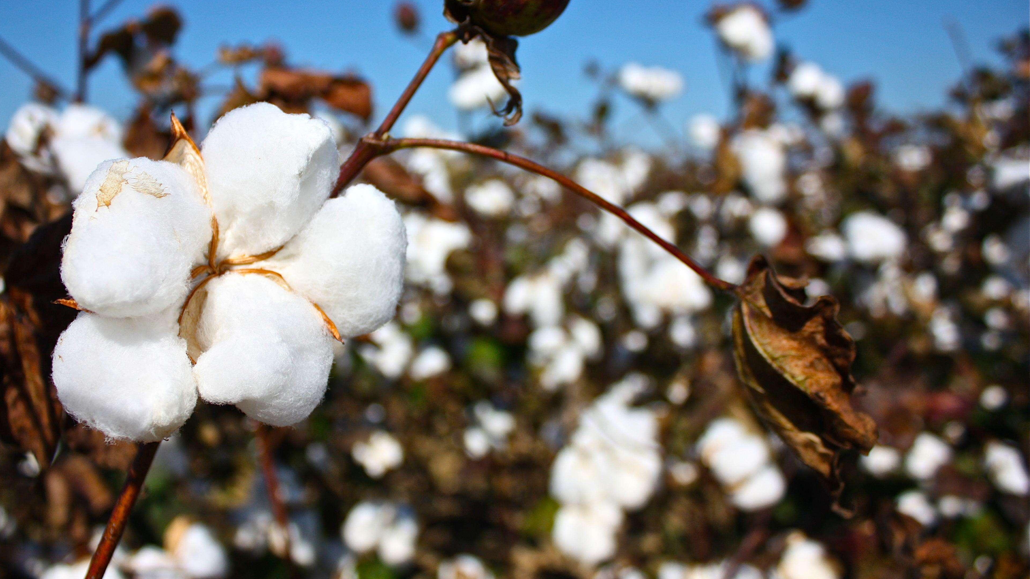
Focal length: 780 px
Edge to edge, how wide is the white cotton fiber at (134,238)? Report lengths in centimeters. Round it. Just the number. 3
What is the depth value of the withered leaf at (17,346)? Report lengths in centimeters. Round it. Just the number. 23
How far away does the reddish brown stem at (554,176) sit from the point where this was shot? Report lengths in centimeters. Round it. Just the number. 21
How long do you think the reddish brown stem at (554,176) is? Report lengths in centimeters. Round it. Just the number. 11
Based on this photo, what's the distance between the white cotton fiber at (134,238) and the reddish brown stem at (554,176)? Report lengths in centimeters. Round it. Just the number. 11
